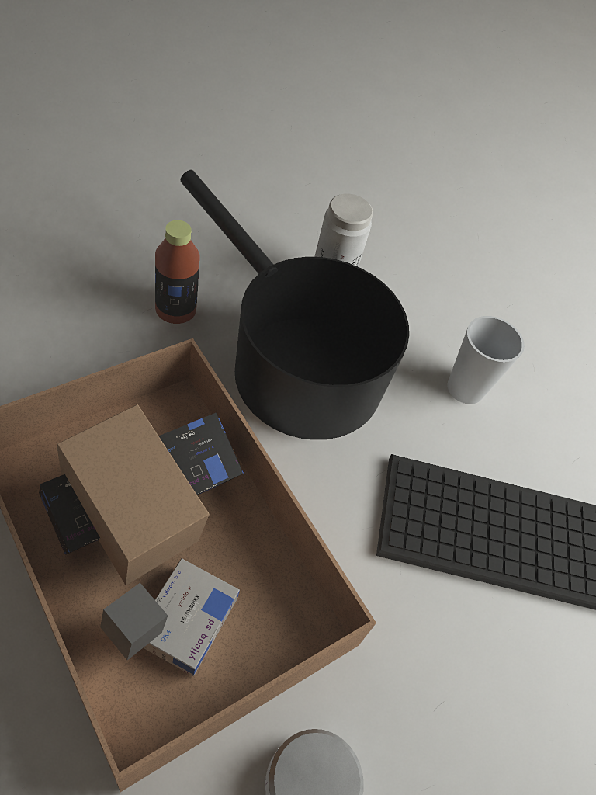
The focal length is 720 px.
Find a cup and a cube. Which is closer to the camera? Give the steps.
Cup: pixel (479, 367), depth ≈ 87.1 cm
Cube: pixel (133, 621), depth ≈ 64.1 cm
Comparison: 64.1 < 87.1
Closer to the camera: cube
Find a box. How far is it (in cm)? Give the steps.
Location: (132, 492)
Edges: (93, 426), (171, 557)
Span in the image = sqrt((171 - 93)^2 + (557 - 426)^2) = 152 px
Real span ≈ 14.8 cm
Depth = focal length * real span / span in the image = 720 * 14.8 / 152 = 70.1 cm
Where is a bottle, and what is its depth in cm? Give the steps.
Location: (176, 274)
Edges: (155, 272), (198, 272)
Span in the image = 198 - 155 = 43 px
Real span ≈ 5.2 cm
Depth = focal length * real span / span in the image = 720 * 5.2 / 43 = 87.1 cm
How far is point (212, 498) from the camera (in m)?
0.802
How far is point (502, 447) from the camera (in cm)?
91.1
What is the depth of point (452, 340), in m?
1.004
